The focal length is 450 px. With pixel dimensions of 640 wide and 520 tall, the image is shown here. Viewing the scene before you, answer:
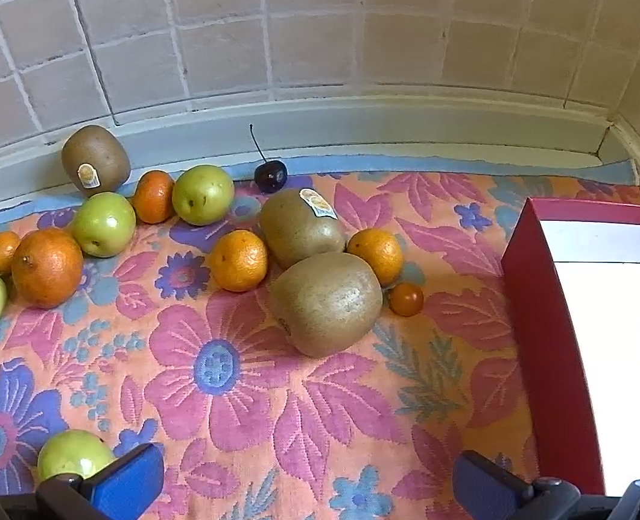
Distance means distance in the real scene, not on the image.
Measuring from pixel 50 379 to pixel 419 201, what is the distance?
0.309 metres

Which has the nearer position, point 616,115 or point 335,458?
point 335,458

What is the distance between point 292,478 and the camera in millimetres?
228

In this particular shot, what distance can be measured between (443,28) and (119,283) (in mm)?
343

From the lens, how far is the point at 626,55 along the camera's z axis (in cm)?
36.1

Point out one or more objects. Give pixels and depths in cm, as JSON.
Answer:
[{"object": "floral cloth", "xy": [247, 399], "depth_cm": 25.8}, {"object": "red box", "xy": [538, 303], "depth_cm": 24.5}]

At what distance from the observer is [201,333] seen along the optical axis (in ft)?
0.944

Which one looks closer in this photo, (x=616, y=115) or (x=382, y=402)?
(x=382, y=402)

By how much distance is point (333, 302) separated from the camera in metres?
0.252

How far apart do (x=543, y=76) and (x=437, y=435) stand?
1.194 ft

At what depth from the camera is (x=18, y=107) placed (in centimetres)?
34.4

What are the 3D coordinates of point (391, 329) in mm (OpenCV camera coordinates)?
(47, 44, 290)

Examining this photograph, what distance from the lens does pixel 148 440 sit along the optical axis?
240 mm

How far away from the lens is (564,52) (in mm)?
366

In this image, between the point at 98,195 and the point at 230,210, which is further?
the point at 230,210

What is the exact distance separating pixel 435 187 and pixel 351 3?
0.173 meters

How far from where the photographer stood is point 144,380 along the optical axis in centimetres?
26.5

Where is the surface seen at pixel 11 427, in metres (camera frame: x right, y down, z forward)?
(-0.211, 0.103, 0.238)
